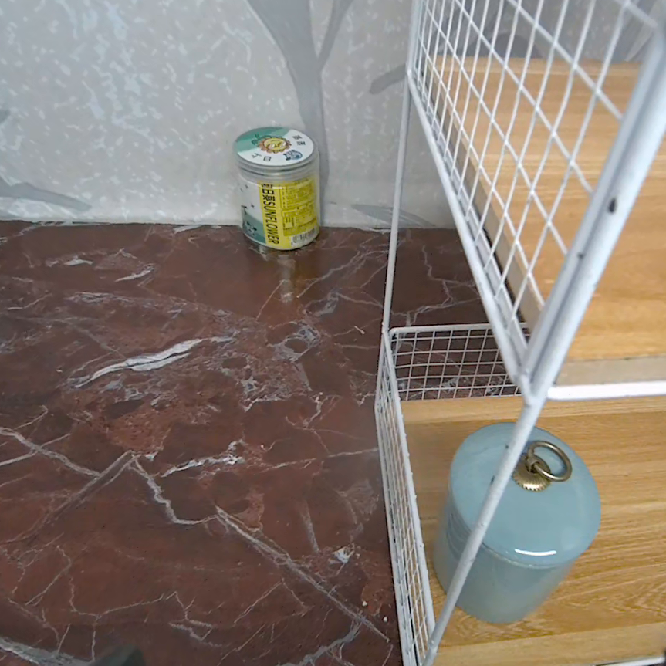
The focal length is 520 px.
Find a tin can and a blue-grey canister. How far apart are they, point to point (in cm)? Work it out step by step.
Tin can: pixel (277, 152), depth ≈ 49.6 cm
Blue-grey canister: pixel (545, 525), depth ≈ 25.9 cm
Gap across the image ≈ 33.0 cm
Depth gap = 49.6 − 25.9 = 23.7 cm
Distance = √(gap across the image² + depth gap²) = √(33.0² + 23.7²) = 40.6 cm
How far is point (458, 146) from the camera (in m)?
0.194
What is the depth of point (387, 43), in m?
0.497
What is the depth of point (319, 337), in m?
0.467
